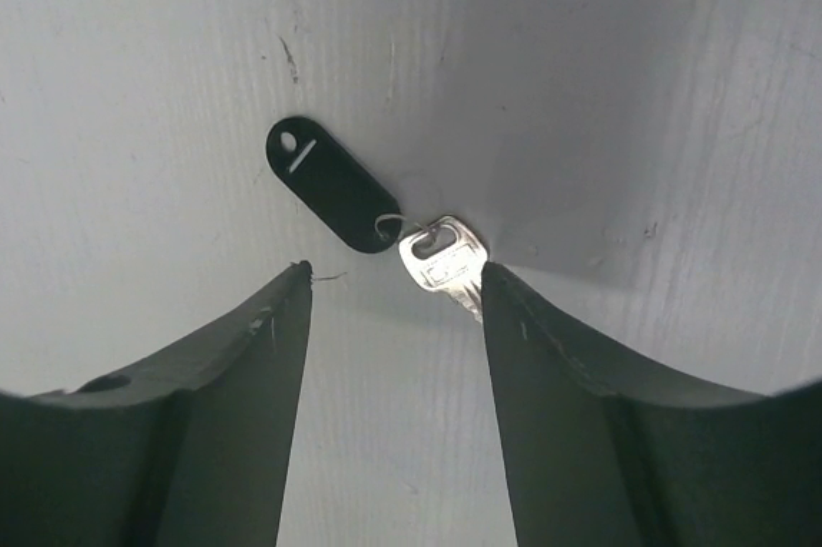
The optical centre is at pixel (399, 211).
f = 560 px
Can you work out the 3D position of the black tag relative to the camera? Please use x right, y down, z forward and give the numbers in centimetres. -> (-2.7, -1.5, 16.6)
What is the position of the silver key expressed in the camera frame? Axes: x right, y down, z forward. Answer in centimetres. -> (1.5, 1.8, 16.5)
